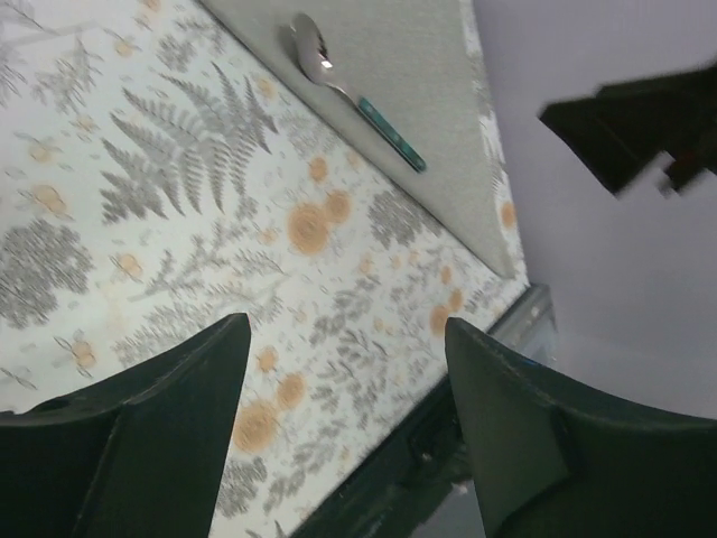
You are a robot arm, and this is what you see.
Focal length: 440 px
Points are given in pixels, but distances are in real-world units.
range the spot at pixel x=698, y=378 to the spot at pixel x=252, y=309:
25.6 inches
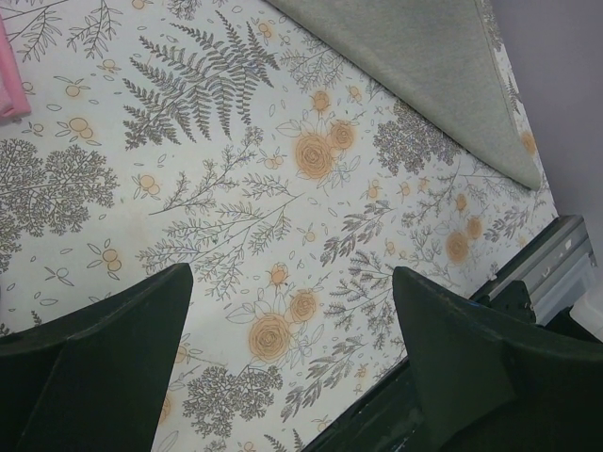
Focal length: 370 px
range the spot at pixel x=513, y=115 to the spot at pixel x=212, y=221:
18.0 inches
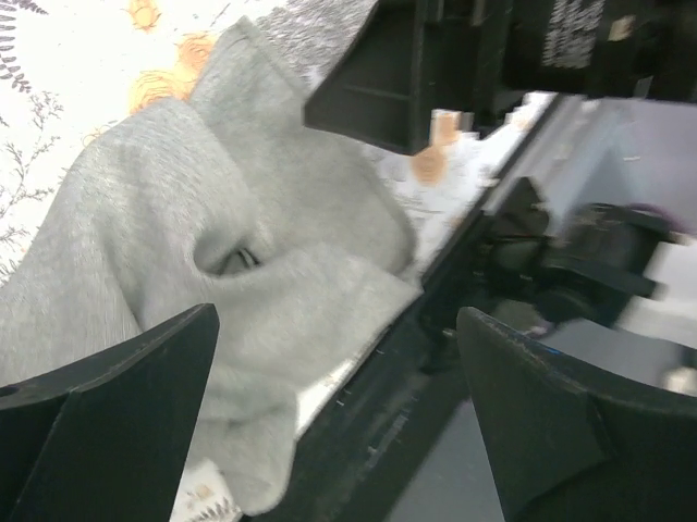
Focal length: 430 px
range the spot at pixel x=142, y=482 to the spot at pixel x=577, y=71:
8.3 inches
